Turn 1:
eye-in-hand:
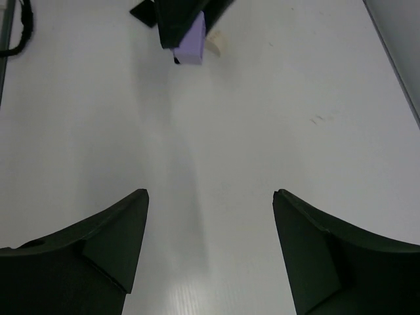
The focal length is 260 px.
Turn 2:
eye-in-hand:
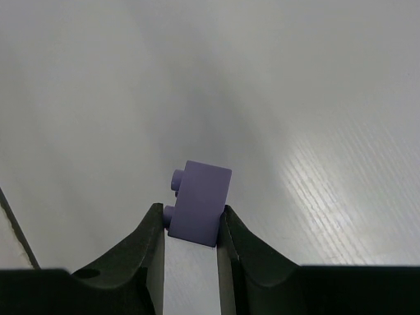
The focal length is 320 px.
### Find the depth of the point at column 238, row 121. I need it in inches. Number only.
11.7

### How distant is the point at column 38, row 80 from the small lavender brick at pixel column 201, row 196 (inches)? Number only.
11.2

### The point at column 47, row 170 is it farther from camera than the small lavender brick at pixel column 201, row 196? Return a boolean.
true

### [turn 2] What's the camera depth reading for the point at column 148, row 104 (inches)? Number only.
12.3

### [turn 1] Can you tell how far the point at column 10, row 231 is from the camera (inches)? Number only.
11.4

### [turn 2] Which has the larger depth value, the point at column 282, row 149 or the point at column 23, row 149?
point at column 23, row 149

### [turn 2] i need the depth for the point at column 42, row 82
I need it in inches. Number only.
13.1

